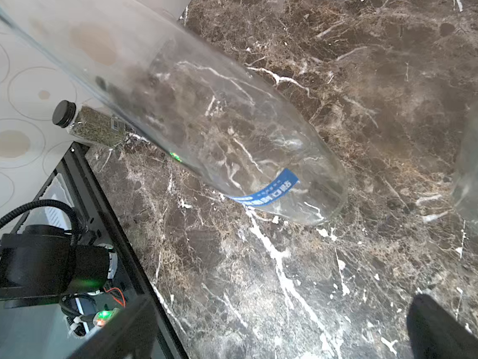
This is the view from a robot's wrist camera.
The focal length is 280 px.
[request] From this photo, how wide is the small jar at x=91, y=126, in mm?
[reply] 60 millimeters
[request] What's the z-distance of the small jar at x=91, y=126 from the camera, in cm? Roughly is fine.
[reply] 49 centimeters
